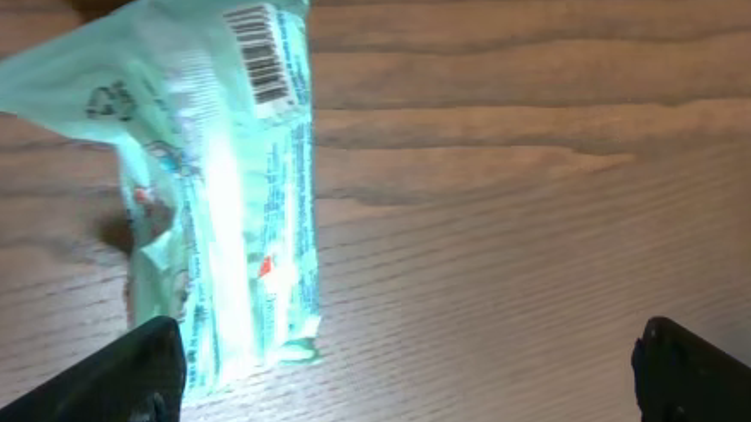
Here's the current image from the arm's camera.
1. The barcode sits toward which compass direction, east or west, if this photo was taken with the camera level and looking north?
west
2. If the camera were rotated 180 degrees about its viewing axis, would the green packet at pixel (174, 83) appear to the left of the gripper?
no
